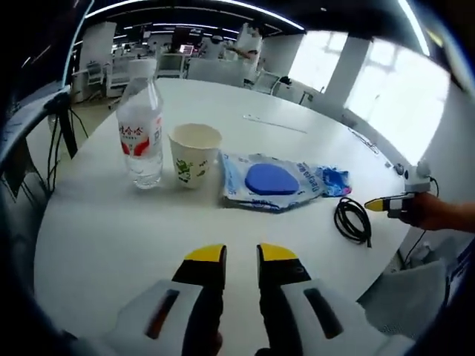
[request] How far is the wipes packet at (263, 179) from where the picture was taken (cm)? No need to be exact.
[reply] 28 cm
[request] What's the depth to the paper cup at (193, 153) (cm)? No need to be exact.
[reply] 18 cm
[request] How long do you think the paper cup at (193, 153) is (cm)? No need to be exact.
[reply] 9 cm
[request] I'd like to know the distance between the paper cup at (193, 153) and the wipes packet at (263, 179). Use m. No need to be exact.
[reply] 0.14 m
